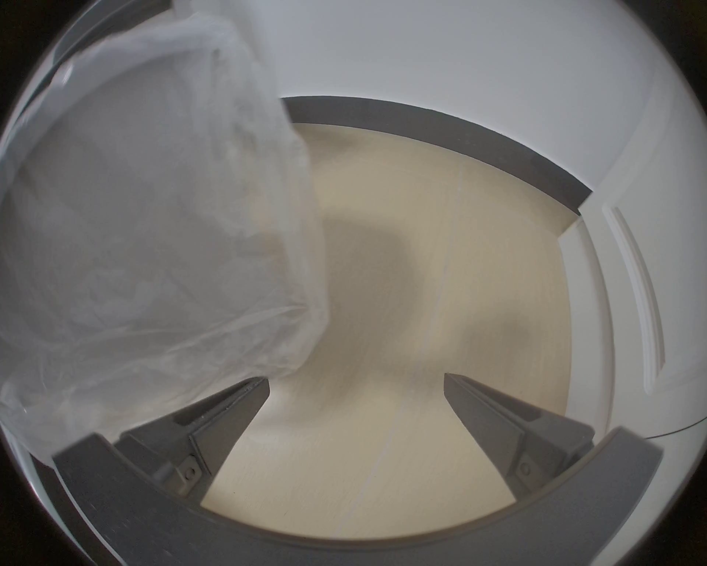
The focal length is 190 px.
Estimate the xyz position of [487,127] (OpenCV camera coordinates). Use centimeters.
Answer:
(33.8, -39.4, 33.1)

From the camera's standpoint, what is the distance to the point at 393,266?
0.26 metres

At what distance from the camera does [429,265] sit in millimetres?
258

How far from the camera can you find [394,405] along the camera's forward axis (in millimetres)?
178

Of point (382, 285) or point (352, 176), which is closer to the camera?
point (382, 285)

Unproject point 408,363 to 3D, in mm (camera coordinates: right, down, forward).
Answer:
(61, 90, 200)

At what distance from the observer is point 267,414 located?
172 millimetres

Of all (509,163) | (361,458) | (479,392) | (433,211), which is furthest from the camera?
(509,163)

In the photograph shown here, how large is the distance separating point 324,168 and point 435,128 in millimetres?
331

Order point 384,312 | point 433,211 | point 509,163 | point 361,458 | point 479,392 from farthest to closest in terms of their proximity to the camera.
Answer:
point 509,163
point 433,211
point 384,312
point 361,458
point 479,392

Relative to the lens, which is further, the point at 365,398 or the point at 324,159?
the point at 324,159

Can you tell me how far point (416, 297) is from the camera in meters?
0.24

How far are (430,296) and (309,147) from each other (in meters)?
0.47

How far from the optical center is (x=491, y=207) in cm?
32.2

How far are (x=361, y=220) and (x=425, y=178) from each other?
192 millimetres

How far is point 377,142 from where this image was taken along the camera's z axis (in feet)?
1.43

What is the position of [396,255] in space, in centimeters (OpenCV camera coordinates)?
(6.1, -4.0, 26.6)

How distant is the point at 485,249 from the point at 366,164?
11.63 inches

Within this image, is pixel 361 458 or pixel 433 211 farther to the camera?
pixel 433 211

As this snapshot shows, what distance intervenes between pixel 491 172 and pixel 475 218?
0.793 ft

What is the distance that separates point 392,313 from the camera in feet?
0.75

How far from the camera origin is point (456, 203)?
0.32 metres

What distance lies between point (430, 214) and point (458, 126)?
0.33m
